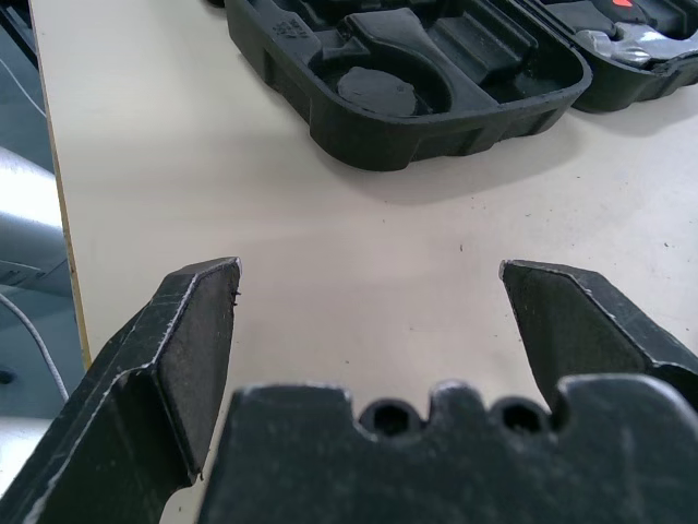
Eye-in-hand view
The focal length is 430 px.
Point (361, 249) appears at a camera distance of 143 millimetres.
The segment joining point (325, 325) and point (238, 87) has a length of 115 millimetres.
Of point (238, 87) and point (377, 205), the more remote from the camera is point (238, 87).
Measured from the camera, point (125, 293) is 119 millimetres away.
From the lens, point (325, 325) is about 124 millimetres away.
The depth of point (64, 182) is 138 millimetres.
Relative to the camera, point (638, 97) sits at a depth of 229 millimetres.
